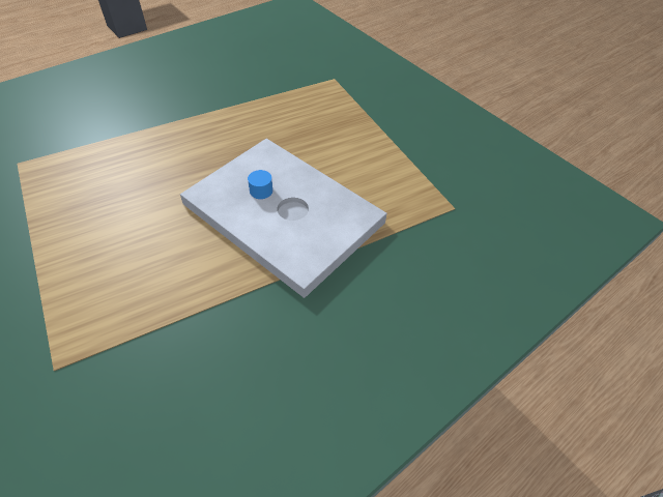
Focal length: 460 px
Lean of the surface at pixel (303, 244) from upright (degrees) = 90
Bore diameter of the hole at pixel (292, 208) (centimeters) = 3.3
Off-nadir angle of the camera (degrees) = 38
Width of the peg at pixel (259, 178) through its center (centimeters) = 2.5
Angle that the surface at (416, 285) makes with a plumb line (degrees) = 90
